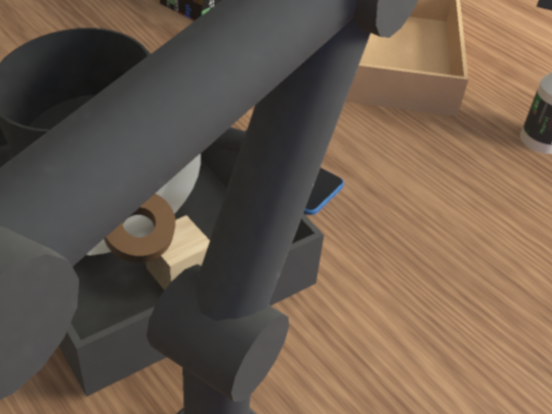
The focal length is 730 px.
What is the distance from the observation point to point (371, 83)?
3.267 feet

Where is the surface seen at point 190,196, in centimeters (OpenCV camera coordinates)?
(-10.0, -1.3, 86.0)

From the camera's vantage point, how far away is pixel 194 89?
0.328 metres

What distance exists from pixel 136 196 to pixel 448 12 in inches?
38.68

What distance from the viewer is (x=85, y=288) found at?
2.465 feet

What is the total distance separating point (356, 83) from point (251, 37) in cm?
66.9

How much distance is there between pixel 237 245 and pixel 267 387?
0.898 ft

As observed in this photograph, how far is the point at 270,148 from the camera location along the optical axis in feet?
1.420

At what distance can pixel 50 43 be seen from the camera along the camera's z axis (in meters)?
0.815

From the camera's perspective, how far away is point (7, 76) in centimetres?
78.9

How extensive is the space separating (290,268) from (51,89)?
1.179 ft

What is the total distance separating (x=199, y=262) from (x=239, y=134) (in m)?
0.153

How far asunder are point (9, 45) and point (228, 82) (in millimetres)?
831

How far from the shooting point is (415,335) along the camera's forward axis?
29.19 inches

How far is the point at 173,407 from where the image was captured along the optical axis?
66.5cm

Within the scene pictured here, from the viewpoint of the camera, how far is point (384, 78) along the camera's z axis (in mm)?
988

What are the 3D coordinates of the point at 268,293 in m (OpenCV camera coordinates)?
(-0.005, 0.056, 0.477)

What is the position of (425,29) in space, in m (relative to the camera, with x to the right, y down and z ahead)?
(0.239, -0.285, 1.174)
